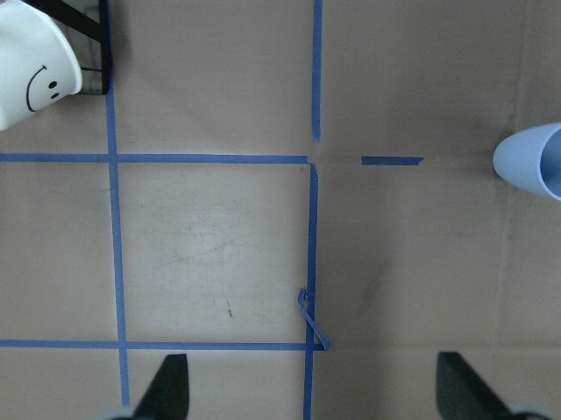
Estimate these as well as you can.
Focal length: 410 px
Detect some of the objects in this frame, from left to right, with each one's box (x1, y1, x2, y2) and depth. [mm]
white smiley face cup: [0, 0, 82, 130]; 348 mm
black metal rack: [24, 0, 111, 95]; 448 mm
light blue cup: [494, 122, 561, 200]; 393 mm

